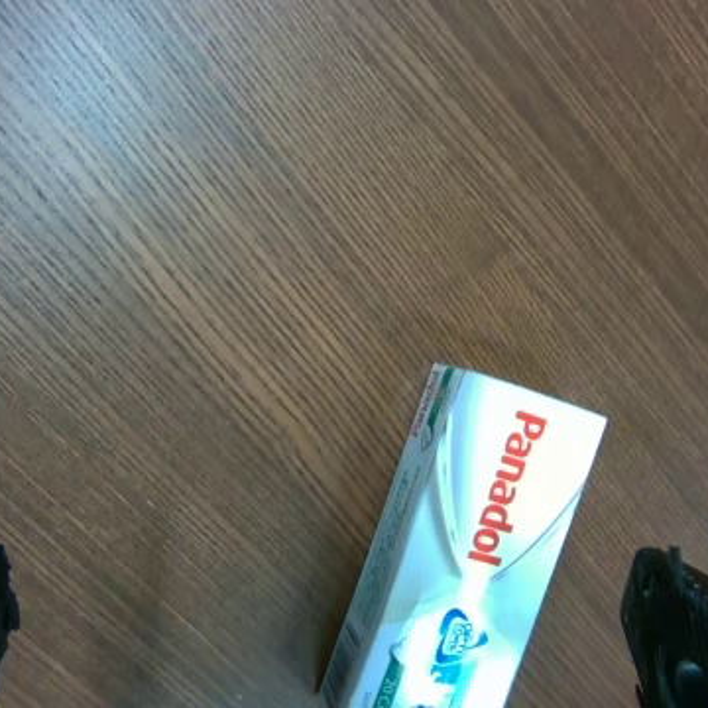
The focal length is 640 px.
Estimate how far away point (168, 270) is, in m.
0.19
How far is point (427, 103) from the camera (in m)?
0.20
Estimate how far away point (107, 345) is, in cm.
19.0
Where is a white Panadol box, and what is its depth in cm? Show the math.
Position in the image: (502, 441)
Endpoints: (378, 529), (545, 587)
Apparent span = √((545 - 378)² + (587 - 529)²) = 177 px
True span ≈ 5.4 cm
Depth = focal length · true span / apparent span = 640 · 5.4 / 177 = 19.5 cm
